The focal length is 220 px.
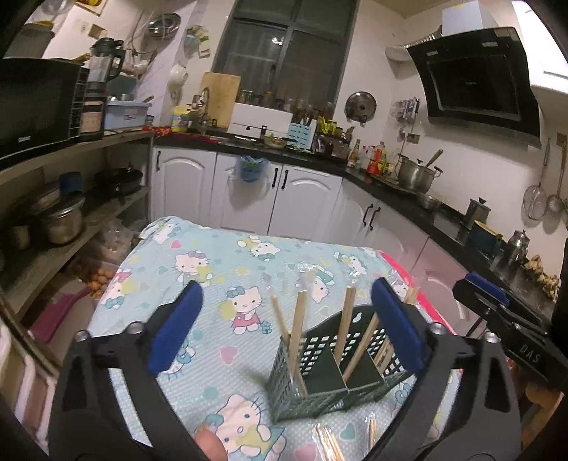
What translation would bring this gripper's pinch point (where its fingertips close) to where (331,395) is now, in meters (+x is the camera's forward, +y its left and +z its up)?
(0.041, -0.049, -0.140)

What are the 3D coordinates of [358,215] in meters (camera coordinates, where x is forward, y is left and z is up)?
(1.181, -0.419, 0.062)

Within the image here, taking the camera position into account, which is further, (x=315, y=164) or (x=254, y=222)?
(x=254, y=222)

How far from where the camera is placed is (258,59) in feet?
5.09

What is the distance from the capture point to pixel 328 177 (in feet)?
4.52

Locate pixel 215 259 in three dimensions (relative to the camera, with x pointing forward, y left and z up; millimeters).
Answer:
(494, 161, -78)

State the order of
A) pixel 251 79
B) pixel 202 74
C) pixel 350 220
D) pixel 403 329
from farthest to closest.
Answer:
pixel 251 79, pixel 202 74, pixel 350 220, pixel 403 329

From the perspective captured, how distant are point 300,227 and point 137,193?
108.4cm

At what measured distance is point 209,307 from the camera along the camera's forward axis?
0.36 metres

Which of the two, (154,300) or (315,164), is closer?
(154,300)

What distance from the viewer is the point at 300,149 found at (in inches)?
66.72

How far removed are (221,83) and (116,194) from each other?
1186 mm

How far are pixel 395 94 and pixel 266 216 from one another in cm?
169.1

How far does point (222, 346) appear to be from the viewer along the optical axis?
0.29 metres

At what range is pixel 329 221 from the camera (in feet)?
4.96

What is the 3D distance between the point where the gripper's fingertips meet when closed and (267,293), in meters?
0.32

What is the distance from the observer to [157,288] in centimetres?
36.0

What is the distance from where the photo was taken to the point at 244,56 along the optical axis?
5.009 feet

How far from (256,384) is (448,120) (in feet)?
5.31

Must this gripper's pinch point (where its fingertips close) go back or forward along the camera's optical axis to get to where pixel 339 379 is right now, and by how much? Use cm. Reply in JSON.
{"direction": "forward", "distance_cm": 6.1}

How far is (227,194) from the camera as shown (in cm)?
133.8

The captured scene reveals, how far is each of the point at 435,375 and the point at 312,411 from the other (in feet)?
0.79

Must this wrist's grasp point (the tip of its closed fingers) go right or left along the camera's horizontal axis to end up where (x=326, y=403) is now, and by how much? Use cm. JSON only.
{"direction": "right", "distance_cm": 5.0}

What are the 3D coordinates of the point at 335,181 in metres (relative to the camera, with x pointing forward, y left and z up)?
(1.394, -0.342, 0.292)

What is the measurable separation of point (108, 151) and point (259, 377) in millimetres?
1526

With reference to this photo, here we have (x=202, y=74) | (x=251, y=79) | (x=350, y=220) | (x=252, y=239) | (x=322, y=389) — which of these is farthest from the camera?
(x=251, y=79)

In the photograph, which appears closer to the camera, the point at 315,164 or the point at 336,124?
the point at 315,164
